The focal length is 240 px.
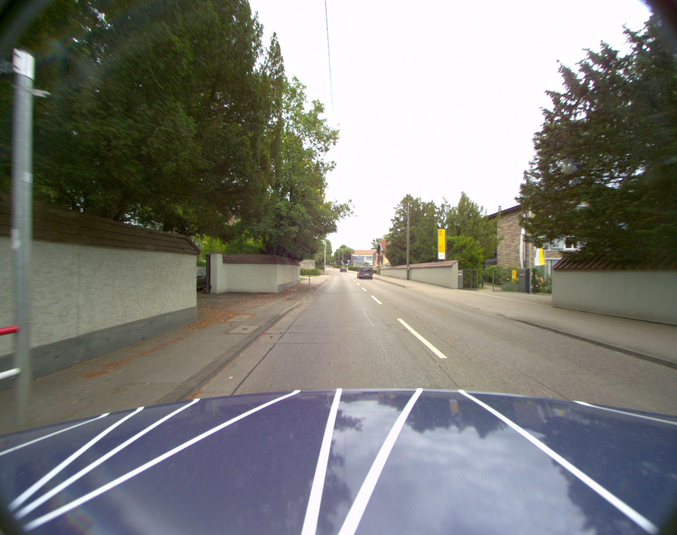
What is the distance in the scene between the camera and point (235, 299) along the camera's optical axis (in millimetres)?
12089

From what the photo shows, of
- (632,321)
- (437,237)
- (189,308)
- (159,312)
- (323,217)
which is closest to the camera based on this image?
(159,312)

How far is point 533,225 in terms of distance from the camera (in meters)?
8.94

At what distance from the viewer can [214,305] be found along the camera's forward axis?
10152mm

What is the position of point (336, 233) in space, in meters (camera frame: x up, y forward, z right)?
(2.81, 18.30, -0.30)

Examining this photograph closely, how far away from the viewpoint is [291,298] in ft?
42.8

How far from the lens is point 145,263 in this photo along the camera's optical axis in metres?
4.76

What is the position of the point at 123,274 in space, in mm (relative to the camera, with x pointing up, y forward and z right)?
(-86, 4289, -3905)

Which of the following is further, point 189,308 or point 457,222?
point 457,222

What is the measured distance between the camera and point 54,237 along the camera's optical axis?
10.7 ft

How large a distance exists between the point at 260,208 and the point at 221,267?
9.20 meters

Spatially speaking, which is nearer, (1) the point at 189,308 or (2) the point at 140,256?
(2) the point at 140,256

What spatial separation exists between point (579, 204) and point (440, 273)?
12443mm

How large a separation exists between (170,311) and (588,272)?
40.9 feet

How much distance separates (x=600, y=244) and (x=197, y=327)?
1159 centimetres

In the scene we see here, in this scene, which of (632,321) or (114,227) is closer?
(114,227)

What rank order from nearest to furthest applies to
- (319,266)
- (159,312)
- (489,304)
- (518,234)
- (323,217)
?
1. (159,312)
2. (489,304)
3. (323,217)
4. (518,234)
5. (319,266)

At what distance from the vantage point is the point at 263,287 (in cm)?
1430

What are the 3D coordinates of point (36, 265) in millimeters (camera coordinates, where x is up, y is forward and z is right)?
(65, 3043, -3888)

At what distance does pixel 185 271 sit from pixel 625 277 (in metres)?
12.3

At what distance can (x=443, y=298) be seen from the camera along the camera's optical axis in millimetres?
13304

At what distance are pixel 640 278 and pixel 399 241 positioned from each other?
1217 inches

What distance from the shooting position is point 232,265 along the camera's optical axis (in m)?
13.7
